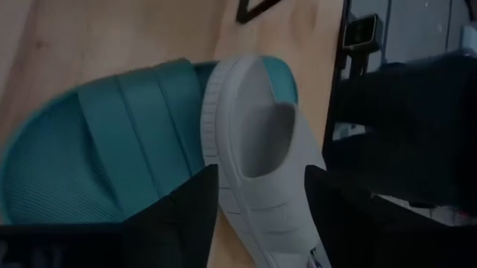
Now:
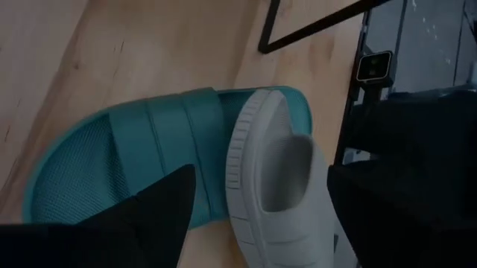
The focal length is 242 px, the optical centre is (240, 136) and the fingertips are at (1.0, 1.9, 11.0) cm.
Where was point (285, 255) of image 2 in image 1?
[272, 221]
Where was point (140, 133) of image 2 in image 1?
[112, 110]
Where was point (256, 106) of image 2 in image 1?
[226, 67]
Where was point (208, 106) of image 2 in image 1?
[183, 78]
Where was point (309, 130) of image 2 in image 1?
[294, 100]
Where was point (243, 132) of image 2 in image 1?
[214, 95]
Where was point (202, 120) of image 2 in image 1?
[177, 93]
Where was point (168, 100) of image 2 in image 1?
[140, 74]
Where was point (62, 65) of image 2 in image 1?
[22, 44]
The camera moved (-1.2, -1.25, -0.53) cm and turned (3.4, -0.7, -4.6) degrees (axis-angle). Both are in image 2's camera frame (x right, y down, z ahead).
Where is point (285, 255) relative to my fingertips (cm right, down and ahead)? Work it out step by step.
In image 1: (272, 221)
Lens distortion: small
Corrected for the turn = (272, 221) rotated by (-3.4, 0.7, 4.6) degrees = (268, 240)
Parallax in x = 268 - 285 = -17 px
Pixels from centre = 268 - 240 = 28 px
Depth = (focal length * move right - pixels from centre * move ahead) / parallax = (242 * (-1.2) - 28 * (-0.53)) / (-17) = (-290.4 - (-14.84)) / (-17) = -275.56 / (-17) = 16.2 cm
Right of the camera = (x - centre x) * depth / focal length = (285 - 240) * 16.2 / 242 = 3.0 cm
Down from the camera = (y - centre y) * depth / focal length = (255 - 136) * 16.2 / 242 = 8.0 cm
Offset = (right, down, depth) - fingertips = (3.0, 8.0, 16.2) - (1.0, 1.9, 11.0) = (2.0, 6.1, 5.2) cm
Between the fingers? no
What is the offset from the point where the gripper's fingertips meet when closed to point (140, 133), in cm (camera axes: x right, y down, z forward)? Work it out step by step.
In image 1: (112, 110)
Lens distortion: small
Corrected for the turn = (112, 110) rotated by (-3.4, 0.7, 4.6) degrees = (118, 115)
Parallax in x = 118 - 140 = -22 px
Pixels from centre = 118 - 240 = -122 px
Depth = (focal length * move right - pixels from centre * move ahead) / parallax = (242 * (-1.2) - (-122) * (-0.53)) / (-22) = (-290.4 - 64.66) / (-22) = -355.06 / (-22) = 16.1 cm
Right of the camera = (x - centre x) * depth / focal length = (140 - 240) * 16.1 / 242 = -6.7 cm
Down from the camera = (y - centre y) * depth / focal length = (133 - 136) * 16.1 / 242 = -0.2 cm
Offset = (right, down, depth) - fingertips = (-6.7, -0.2, 16.1) - (1.0, 1.9, 11.0) = (-7.7, -2.1, 5.1) cm
Between the fingers? no
